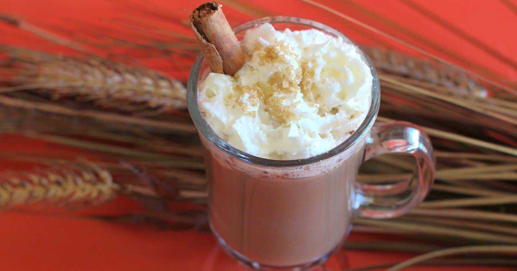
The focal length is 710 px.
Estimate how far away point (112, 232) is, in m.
0.393
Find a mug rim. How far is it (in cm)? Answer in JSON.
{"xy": [272, 162], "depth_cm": 26.9}
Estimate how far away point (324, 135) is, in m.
0.277
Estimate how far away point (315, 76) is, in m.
0.287
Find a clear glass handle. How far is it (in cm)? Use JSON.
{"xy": [402, 189], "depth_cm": 34.8}
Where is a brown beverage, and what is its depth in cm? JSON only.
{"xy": [281, 209], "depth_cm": 30.6}
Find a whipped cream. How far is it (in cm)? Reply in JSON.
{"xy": [289, 95], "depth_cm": 28.0}
